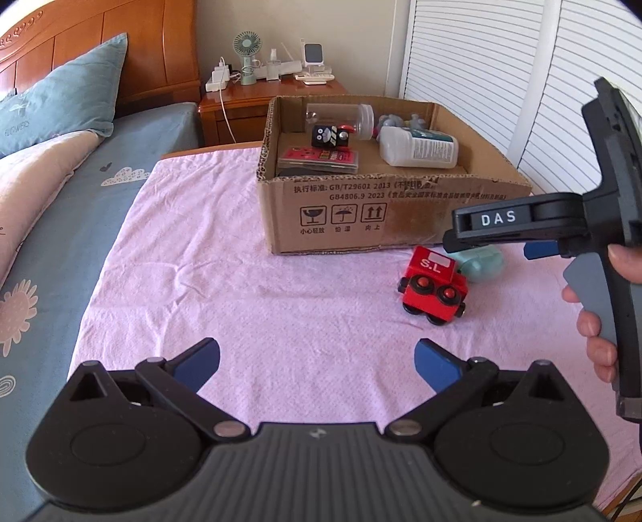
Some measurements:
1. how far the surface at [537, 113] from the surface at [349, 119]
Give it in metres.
roughly 0.467 metres
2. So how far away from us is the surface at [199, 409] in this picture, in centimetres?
Somewhere near 6.6 centimetres.
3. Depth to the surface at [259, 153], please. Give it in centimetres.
Approximately 38.7 centimetres.
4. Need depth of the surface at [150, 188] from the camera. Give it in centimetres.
Approximately 33.5 centimetres.
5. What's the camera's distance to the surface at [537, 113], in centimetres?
Its depth is about 45.5 centimetres.
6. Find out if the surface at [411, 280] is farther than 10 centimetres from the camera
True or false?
True
